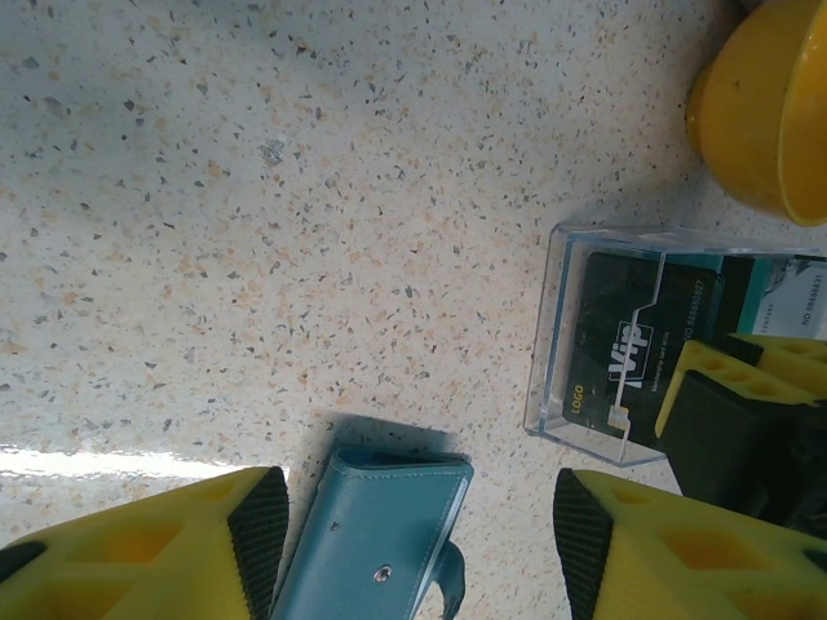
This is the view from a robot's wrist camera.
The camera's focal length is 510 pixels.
which direction does the blue card holder seen at (x=375, y=545) need to be dragged to reach the thin dark credit card, right or left? -> right
Looking at the photo, should the gripper move up or down to decrease its distance from the blue card holder seen at (x=375, y=545)? -> down
is the thin dark credit card down or up from the blue card holder seen at (x=375, y=545) in the frame -> up
Will moving the gripper forward by 1 in overshoot the blue card holder seen at (x=375, y=545) at the fingertips? -> Nope
